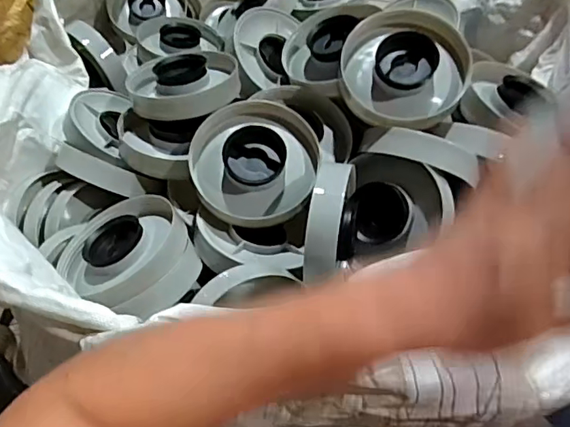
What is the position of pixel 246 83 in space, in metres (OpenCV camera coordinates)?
(-0.058, -0.191, 0.771)

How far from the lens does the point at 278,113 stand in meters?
0.65

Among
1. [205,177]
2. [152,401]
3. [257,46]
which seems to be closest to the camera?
[152,401]

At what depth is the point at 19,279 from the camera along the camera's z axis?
44.2 centimetres

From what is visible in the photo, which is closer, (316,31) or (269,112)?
(269,112)

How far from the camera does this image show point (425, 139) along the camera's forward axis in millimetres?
630

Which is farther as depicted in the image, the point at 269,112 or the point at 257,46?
the point at 257,46

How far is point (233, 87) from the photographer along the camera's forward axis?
73.4 centimetres

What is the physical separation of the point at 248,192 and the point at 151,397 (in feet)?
1.27

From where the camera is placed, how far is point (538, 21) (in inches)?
48.27

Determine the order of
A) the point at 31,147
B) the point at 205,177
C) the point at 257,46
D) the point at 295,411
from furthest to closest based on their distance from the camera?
the point at 257,46 → the point at 31,147 → the point at 205,177 → the point at 295,411

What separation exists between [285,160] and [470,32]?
0.90 metres

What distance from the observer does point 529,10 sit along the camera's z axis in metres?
1.23

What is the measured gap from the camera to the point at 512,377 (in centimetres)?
44.6

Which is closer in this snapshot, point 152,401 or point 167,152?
point 152,401

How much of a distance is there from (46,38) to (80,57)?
7.6cm

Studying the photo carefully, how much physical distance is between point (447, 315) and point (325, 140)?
48.9 cm

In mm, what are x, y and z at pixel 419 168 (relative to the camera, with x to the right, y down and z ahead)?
(159, -53, 631)

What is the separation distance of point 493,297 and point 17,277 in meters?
0.39

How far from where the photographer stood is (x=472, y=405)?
1.444ft

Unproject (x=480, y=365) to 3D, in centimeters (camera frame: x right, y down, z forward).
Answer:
(16.0, 12.6, 42.9)

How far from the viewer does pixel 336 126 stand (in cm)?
72.4

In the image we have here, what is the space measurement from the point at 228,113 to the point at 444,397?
0.40m
